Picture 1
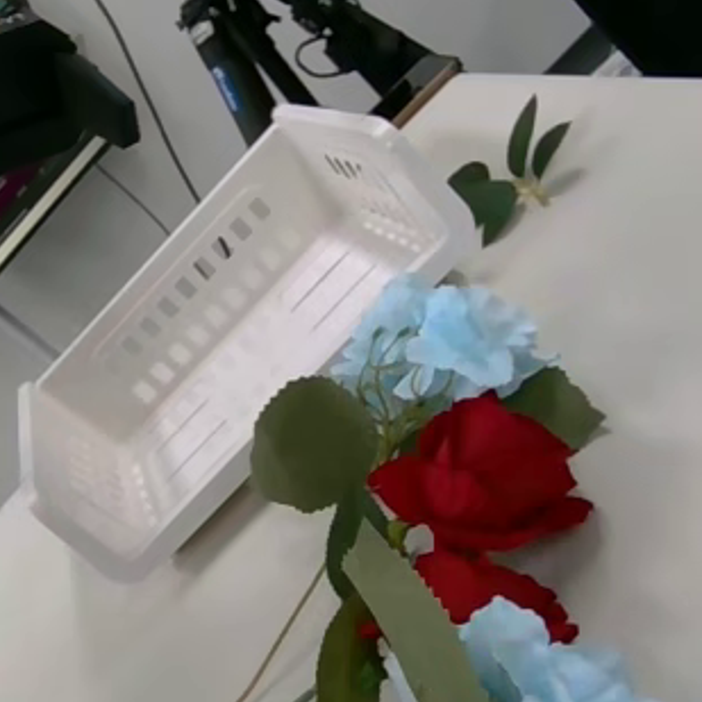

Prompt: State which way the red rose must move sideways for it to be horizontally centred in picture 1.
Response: Left.

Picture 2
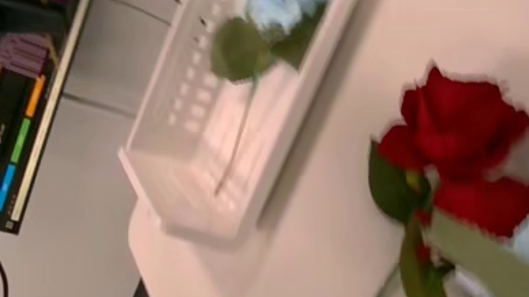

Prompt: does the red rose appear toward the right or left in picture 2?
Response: Right.

